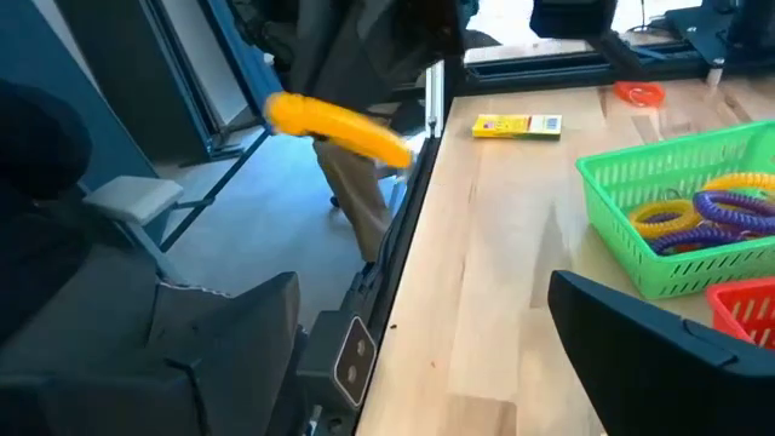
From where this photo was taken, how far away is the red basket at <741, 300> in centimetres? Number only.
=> 20.5
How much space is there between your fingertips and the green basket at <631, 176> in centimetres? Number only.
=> 27.7
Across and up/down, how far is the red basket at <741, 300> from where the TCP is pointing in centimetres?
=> 17.2 right, then 5.7 down
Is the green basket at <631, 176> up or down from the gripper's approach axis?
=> down
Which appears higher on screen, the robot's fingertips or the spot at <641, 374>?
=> the robot's fingertips
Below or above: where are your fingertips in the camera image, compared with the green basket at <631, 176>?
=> below
